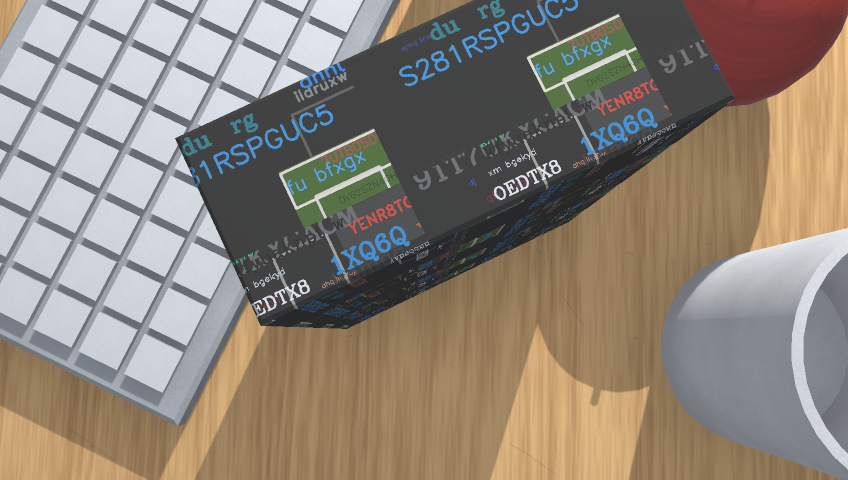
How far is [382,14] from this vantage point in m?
0.317

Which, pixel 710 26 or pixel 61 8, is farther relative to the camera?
pixel 61 8

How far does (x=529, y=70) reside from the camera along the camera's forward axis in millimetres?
150

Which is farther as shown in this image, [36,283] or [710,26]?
[36,283]

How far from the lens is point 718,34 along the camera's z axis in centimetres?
26.1

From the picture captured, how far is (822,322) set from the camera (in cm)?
31.3

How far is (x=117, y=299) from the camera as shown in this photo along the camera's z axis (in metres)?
0.300

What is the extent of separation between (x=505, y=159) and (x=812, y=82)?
0.235 metres

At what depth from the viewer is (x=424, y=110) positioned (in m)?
0.149

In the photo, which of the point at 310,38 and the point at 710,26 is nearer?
the point at 710,26

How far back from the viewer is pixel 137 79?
0.309 metres

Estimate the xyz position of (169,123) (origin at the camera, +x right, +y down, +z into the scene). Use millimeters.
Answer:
(-97, -44, 307)

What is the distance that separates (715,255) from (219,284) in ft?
0.633

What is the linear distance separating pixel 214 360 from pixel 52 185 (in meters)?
0.091

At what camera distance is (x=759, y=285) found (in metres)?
0.238

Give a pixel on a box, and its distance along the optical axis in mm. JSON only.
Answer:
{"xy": [445, 148], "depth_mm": 148}

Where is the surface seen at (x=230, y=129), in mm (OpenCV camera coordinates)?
(-36, -20, 148)

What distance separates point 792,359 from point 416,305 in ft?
0.486
